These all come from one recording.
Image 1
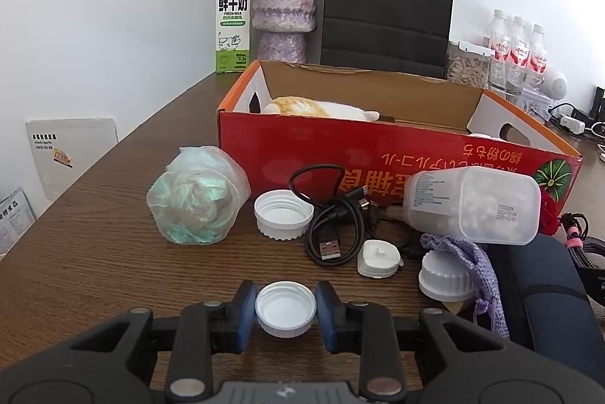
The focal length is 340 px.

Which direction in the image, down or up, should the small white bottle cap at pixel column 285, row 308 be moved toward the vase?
up
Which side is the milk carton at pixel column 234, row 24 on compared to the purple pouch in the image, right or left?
left
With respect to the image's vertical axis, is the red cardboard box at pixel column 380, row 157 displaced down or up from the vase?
down
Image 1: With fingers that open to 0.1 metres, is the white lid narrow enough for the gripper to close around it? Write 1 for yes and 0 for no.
1
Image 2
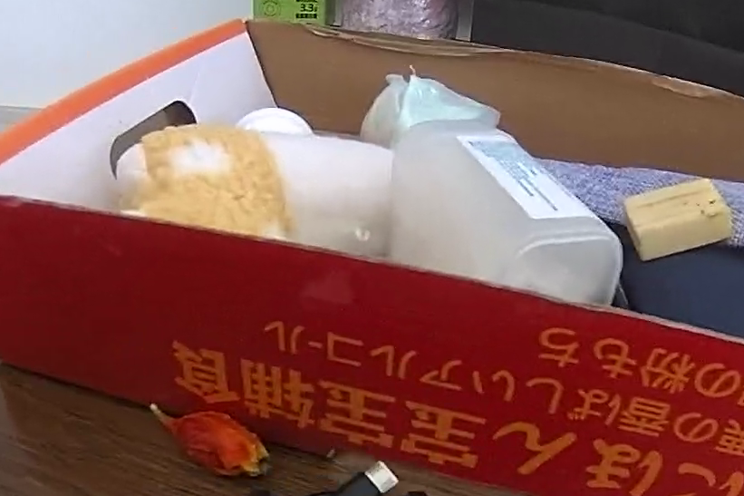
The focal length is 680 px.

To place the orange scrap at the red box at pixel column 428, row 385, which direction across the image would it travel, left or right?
right
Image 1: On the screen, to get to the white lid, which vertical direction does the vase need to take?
down
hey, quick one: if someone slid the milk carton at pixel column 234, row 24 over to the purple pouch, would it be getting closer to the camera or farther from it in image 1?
closer
